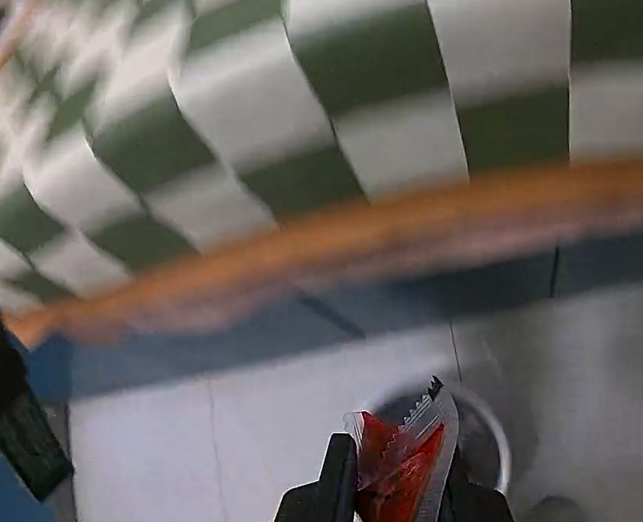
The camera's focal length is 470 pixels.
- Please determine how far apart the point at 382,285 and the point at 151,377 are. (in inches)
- Approx. 26.8 inches
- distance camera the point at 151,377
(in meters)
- Approx. 1.042 meters
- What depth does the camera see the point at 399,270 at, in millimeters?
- Approx. 448 millimeters
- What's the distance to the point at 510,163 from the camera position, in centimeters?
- Approx. 31.9 centimeters
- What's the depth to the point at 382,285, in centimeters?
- Approx. 63.1 centimeters
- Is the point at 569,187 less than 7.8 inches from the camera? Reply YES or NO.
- NO
